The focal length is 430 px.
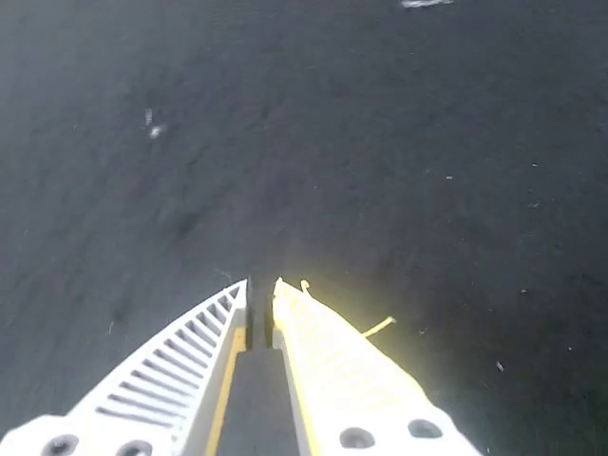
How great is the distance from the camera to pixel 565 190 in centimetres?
21.7

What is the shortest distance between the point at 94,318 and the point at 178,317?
50 millimetres

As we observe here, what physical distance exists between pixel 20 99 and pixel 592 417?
0.39 metres

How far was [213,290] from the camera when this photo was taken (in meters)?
0.23

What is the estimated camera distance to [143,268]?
0.809 feet

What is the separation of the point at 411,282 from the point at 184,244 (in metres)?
0.13

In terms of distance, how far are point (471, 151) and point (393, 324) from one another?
4.04 inches

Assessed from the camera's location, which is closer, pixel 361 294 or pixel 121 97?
pixel 361 294

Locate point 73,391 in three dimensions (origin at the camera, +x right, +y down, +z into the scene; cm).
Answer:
(-11.6, 9.0, 22.9)

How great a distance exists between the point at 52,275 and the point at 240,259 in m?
0.12

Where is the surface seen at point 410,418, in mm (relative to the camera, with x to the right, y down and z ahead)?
(20, 34, 74)

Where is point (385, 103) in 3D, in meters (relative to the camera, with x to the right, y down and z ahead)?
(0.054, -0.070, 0.255)

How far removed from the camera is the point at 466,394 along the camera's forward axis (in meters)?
0.19

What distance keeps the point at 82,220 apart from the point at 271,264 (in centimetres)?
12.5

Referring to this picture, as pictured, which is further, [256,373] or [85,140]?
[85,140]

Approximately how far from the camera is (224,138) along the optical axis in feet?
0.88

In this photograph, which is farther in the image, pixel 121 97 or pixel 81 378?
pixel 121 97

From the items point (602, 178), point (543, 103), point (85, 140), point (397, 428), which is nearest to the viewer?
point (397, 428)

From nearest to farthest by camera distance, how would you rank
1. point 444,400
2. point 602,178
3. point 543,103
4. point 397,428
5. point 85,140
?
1. point 397,428
2. point 444,400
3. point 602,178
4. point 543,103
5. point 85,140

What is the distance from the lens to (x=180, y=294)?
0.24 metres

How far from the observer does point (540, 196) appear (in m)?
0.22

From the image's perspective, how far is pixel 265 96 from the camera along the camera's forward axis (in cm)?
27.2

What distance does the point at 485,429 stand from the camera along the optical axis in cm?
18.7
